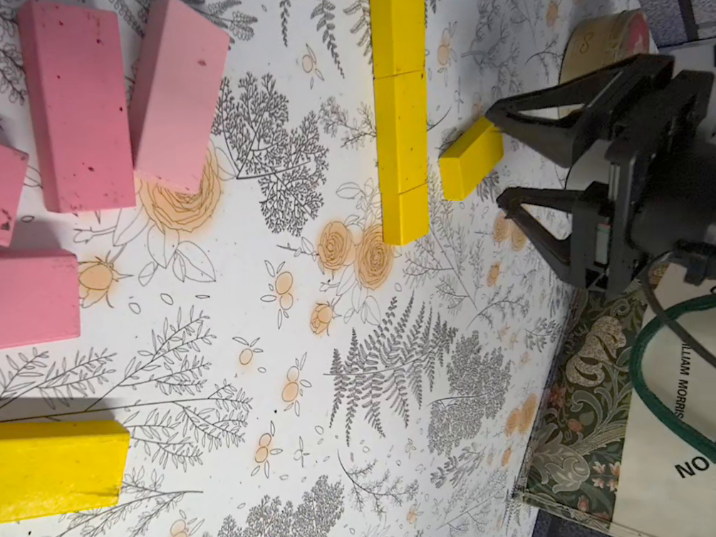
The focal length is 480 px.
distance from camera to the surface at column 521, row 8?
[1] 9 centimetres
[2] 15 centimetres
[3] 25 centimetres
[4] 42 centimetres
-> 4
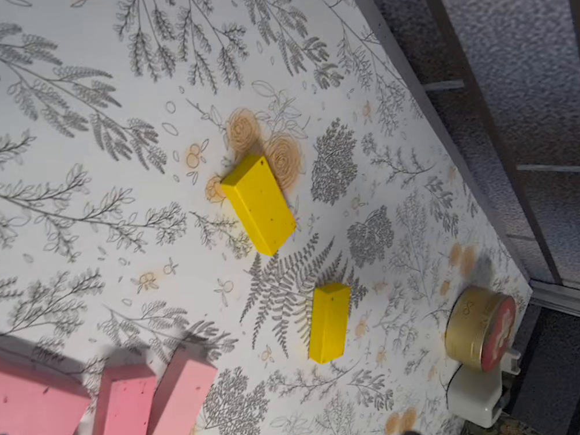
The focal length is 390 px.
distance from camera to the surface at column 468, row 232?
[1] 125 centimetres
[2] 54 centimetres
[3] 82 centimetres
-> 2
